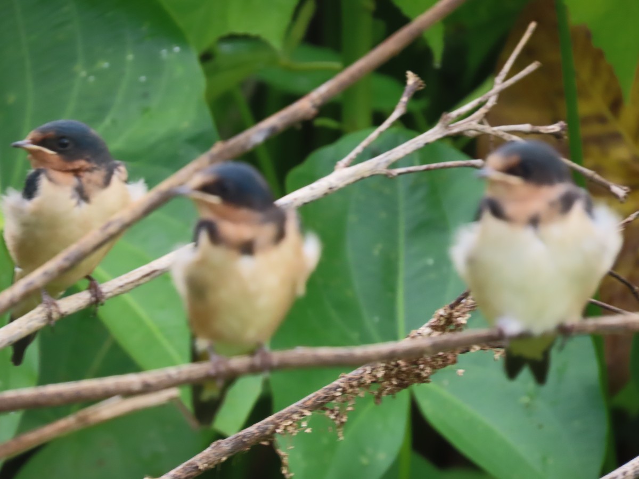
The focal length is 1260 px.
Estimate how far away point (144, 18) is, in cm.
73.2
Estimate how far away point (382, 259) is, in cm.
74.5
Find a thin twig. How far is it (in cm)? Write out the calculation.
Position in the image: (575, 166)
Edges: (474, 123), (627, 193)
Span in the image = √((627 − 474)² + (193 − 123)²) = 168 px
Physical span ≈ 7.3 cm
Depth = focal length × physical span ÷ span in the image = 1260 × 7.3 ÷ 168 = 54.8 cm
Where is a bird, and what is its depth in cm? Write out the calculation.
Position in the image: (240, 269)
Edges: (210, 420), (253, 169)
Span in the image = √((253 − 210)² + (420 − 169)²) = 255 px
Physical span ≈ 8.8 cm
Depth = focal length × physical span ÷ span in the image = 1260 × 8.8 ÷ 255 = 43.5 cm
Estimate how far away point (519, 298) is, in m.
0.461
